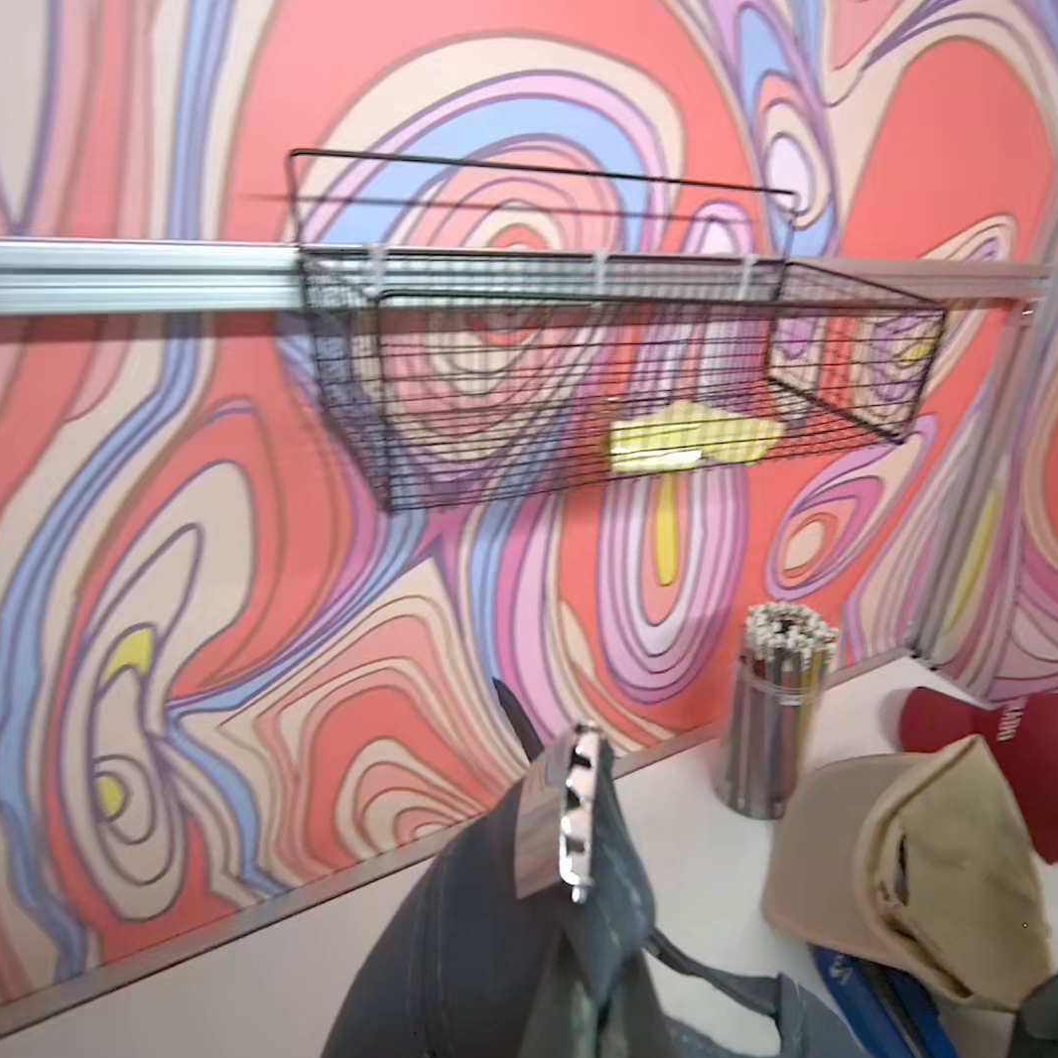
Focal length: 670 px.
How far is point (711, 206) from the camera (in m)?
0.53
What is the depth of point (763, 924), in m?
0.56
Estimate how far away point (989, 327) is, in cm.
76.1
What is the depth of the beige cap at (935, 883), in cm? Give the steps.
True size ≈ 23.1 cm
Edges: (766, 917), (1036, 863)
Size in the image = √((1036 - 766)² + (917 - 863)²) = 275 px
Depth = focal length × true size / size in the image = 670 × 23.1 / 275 = 56.3 cm
